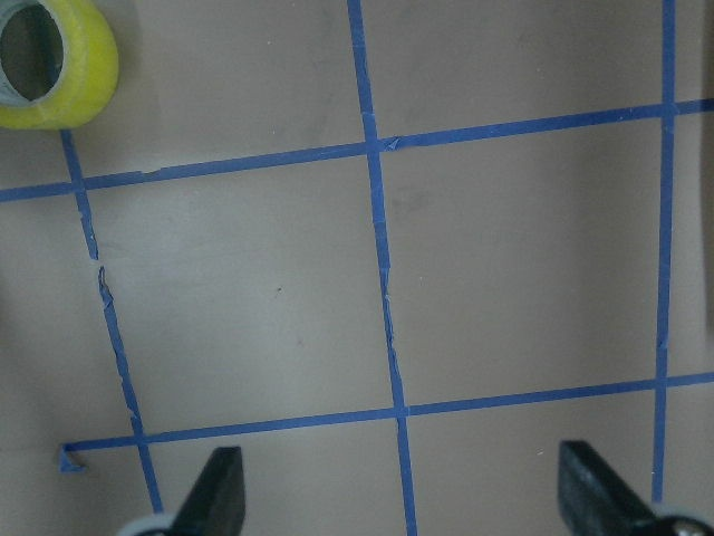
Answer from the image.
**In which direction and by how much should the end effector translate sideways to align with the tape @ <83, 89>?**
It's 21.1 cm left.

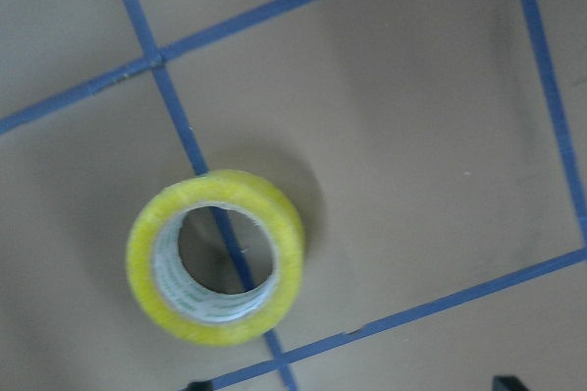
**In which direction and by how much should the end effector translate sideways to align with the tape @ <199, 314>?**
It's 9.0 cm left.

